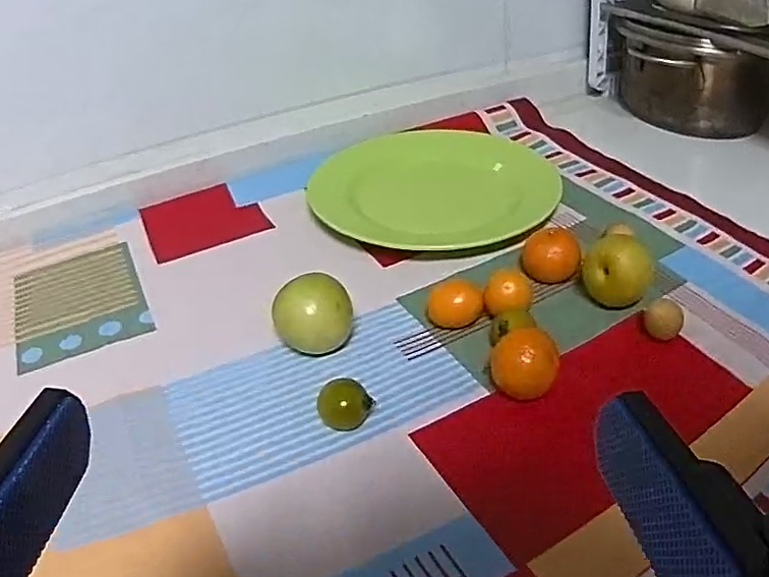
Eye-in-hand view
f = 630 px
Working right-to-left across the frame, which of the small yellow fruit at (x=662, y=318) and the larger green fruit at (x=311, y=313) gets handled last, the larger green fruit at (x=311, y=313) or the small yellow fruit at (x=662, y=318)? -> the larger green fruit
If the orange at (x=527, y=354) is pushed straight away from the larger green fruit at (x=311, y=313), which way does the orange at (x=527, y=354) slide in the image, left or right? -> right
To close the gap between the small yellow fruit at (x=662, y=318) and the orange at (x=527, y=354) by moving only the orange at (x=527, y=354), which way should the arm slide it in the image, right or left? -> right
